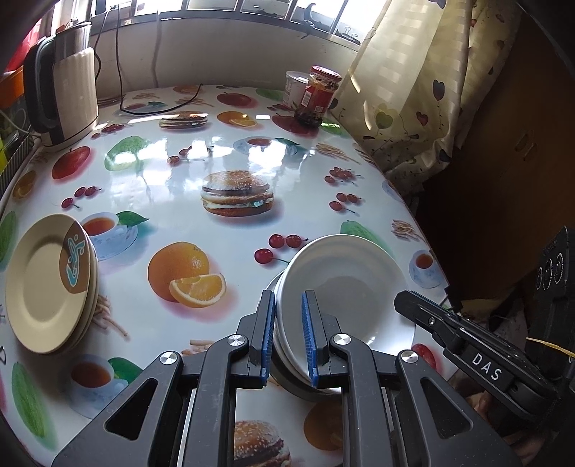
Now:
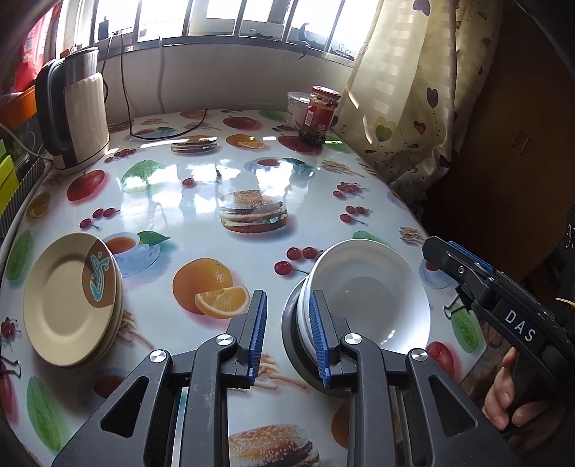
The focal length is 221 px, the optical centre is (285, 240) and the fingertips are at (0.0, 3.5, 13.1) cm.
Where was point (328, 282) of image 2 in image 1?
[309, 277]
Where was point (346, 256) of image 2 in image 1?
[331, 252]
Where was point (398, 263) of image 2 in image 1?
[385, 263]
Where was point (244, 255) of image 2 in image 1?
[223, 240]
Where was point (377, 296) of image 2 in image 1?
[360, 296]
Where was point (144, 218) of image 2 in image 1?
[125, 197]
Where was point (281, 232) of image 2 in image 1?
[265, 217]
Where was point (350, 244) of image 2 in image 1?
[336, 240]
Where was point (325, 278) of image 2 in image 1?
[306, 272]
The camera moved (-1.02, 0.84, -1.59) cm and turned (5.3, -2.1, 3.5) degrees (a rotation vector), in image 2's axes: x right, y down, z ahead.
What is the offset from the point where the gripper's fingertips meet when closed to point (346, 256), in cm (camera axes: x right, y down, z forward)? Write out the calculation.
In image 1: (331, 252)
Lens distortion: small
Without the rotation = (331, 252) rotated by (-5.3, 2.1, -3.5) degrees = (341, 270)
Shift in y = 270 - 256 = 14 px
Pixels from centre = 270 - 240 = 30 px
Depth = (focal length × move down - pixels from centre × move ahead) / shift = (221 × 0.84 - 30 × (-1.59)) / 14 = (185.64 - (-47.7)) / 14 = 233.34 / 14 = 16.7 cm
Right of the camera = (x - centre x) × depth / focal length = (346 - 285) × 16.7 / 221 = 4.6 cm
Down from the camera = (y - centre y) × depth / focal length = (256 - 240) × 16.7 / 221 = 1.2 cm
Offset = (right, down, depth) - fingertips = (4.6, 1.2, 16.7) - (0.0, 3.5, 13.1) = (4.6, -2.3, 3.6) cm
Between the fingers? no
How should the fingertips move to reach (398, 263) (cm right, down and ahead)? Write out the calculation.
In image 1: (385, 263)
Lens distortion: too large to triangulate
Depth by eye ≈ 16.2 cm
Right of the camera ≈ 9.1 cm
Down from the camera ≈ 1.9 cm
Offset = (right, down, depth) - fingertips = (9.1, 1.9, 16.2) - (0.0, 3.5, 13.1) = (9.1, -1.6, 3.1) cm
Between the fingers? no
